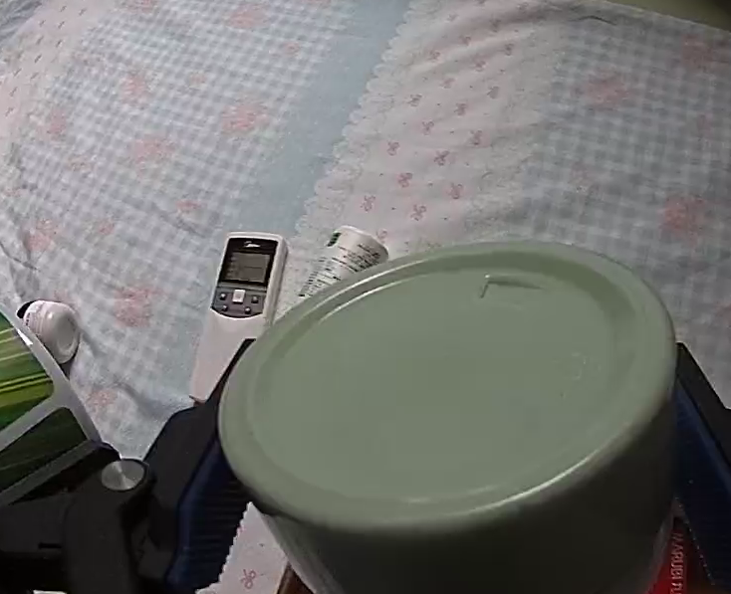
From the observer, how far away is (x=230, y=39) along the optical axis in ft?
2.177

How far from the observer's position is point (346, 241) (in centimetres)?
48.5

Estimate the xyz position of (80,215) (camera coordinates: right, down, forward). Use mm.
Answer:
(-305, -74, 598)

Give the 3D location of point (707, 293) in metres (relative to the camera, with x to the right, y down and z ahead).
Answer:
(0.275, 0.005, 0.444)

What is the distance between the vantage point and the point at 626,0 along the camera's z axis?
0.578 m

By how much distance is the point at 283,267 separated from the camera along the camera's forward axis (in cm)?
53.0

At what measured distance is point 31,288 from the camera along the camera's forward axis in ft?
1.885

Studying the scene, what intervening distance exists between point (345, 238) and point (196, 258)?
0.520 feet

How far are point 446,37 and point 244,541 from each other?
0.523m

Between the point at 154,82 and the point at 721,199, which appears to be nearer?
the point at 721,199

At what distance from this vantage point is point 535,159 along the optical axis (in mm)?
526

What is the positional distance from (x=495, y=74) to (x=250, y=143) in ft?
0.843

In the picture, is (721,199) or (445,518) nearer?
(445,518)

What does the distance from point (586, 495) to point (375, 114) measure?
54.9 cm

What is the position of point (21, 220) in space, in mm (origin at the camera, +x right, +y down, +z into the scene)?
(-394, -69, 614)

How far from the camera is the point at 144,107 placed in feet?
2.115

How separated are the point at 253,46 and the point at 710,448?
2.209 ft

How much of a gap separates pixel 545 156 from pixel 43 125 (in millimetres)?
592

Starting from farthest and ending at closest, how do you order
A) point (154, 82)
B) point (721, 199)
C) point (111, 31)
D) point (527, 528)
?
point (111, 31)
point (154, 82)
point (721, 199)
point (527, 528)

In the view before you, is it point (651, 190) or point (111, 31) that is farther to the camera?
point (111, 31)

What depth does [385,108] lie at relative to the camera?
58.1 cm

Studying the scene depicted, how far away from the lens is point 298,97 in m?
0.607

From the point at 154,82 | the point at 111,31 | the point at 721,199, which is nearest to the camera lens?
the point at 721,199
